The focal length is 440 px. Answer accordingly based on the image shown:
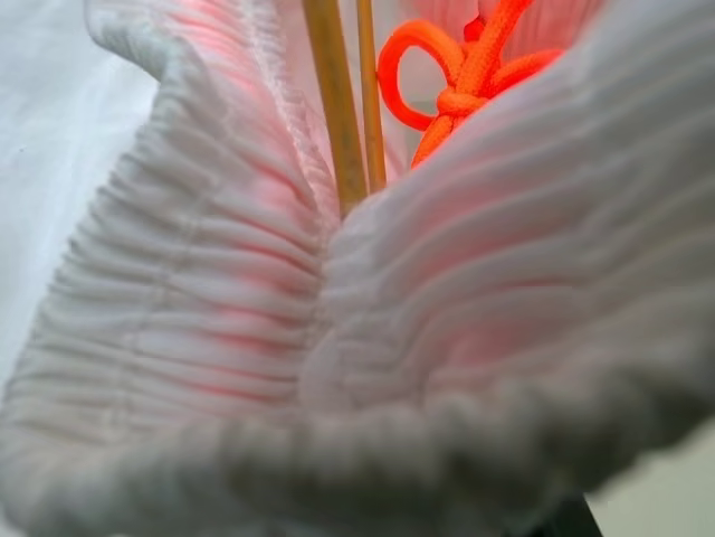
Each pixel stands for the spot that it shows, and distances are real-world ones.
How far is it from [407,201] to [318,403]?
3.4cm

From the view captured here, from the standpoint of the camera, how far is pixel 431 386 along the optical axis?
0.208 feet

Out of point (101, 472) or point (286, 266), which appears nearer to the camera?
point (101, 472)

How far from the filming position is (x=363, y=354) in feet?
0.224

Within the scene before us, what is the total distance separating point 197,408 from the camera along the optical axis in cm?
6.6

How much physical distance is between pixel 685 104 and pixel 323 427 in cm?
6.1

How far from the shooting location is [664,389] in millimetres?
50

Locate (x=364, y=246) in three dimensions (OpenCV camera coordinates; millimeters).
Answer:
(2, -4, 72)

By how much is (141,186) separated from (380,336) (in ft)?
0.158

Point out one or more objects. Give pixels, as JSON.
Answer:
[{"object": "orange cord knot", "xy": [464, 73]}]

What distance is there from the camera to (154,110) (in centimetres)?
8.0

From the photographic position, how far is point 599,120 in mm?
60

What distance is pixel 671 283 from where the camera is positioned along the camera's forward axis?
5.4 centimetres

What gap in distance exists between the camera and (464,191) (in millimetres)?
65

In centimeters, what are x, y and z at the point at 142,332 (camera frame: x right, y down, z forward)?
(-3.2, 1.0, 6.9)

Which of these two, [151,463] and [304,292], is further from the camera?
[304,292]

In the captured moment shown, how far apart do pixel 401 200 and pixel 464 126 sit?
0.016m
